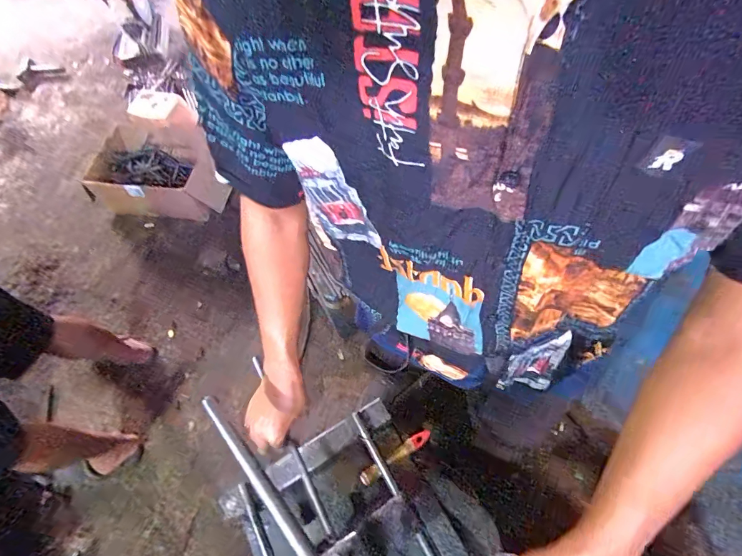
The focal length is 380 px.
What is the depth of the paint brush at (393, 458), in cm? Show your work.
Edges: (361, 482), (430, 432)
True size across the line of sight ≈ 14.9 cm
Apparent size = √((430 - 361)² + (482 - 432)²) = 85 px
Distance = focal length × true size / apparent size = 380 × 14.9 / 85 = 66.6 cm
